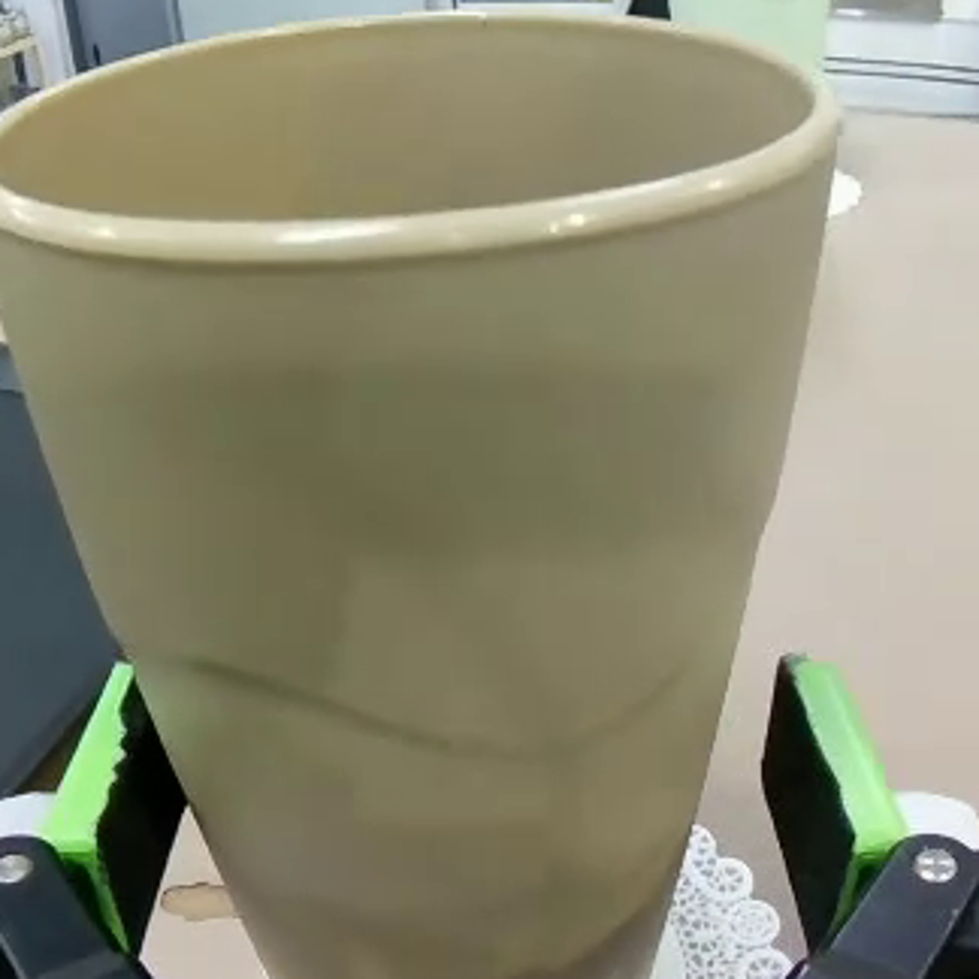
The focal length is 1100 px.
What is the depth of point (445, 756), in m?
0.09
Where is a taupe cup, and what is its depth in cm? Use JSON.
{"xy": [406, 321], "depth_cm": 6.6}
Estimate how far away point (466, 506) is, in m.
0.07
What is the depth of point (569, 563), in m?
0.08
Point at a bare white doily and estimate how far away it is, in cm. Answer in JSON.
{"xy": [714, 971], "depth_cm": 17.8}
